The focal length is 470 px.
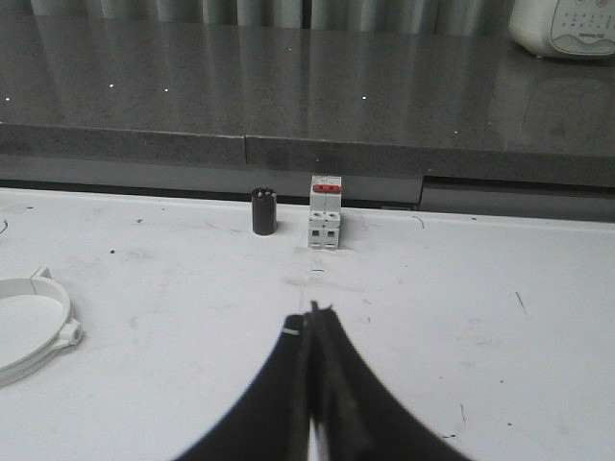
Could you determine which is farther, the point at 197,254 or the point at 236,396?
the point at 197,254

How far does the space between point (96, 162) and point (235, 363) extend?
358 mm

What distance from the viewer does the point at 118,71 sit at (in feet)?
2.550

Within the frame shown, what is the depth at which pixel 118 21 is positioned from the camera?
3.552 feet

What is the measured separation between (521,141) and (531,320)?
0.763 feet

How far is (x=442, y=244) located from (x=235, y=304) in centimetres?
25.6

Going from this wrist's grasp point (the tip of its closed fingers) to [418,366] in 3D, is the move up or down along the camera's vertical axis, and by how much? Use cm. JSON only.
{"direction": "down", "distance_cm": 9.6}

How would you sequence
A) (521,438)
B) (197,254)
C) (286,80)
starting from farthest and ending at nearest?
(286,80) → (197,254) → (521,438)

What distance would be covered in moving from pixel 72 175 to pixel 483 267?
1.745ft

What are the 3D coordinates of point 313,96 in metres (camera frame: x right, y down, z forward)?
(0.014, -0.183, 0.704)

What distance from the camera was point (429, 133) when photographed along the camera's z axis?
23.56 inches

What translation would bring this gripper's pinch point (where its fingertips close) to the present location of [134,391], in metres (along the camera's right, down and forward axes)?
(-0.141, 0.107, 0.269)

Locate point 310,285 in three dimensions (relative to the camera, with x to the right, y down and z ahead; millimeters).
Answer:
(7, 70, 498)

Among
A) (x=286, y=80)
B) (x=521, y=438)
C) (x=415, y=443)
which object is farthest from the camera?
(x=286, y=80)

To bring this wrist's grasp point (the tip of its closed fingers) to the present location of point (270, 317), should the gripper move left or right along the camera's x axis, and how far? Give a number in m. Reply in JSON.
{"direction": "left", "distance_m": 0.036}

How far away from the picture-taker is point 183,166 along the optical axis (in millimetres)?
616

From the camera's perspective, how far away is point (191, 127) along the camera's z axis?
1.961 feet

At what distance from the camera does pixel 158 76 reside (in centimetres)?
76.3

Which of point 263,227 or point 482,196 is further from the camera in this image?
point 482,196

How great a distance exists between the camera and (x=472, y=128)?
0.616 metres

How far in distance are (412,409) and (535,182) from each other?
34.7 centimetres

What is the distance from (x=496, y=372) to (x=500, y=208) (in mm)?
269

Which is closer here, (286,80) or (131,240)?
(131,240)

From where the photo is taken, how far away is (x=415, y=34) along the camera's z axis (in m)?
1.065

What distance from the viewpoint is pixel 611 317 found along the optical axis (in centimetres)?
47.0

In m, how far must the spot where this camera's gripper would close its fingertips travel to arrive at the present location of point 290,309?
0.356

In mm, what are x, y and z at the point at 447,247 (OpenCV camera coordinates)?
(168, 33, 559)
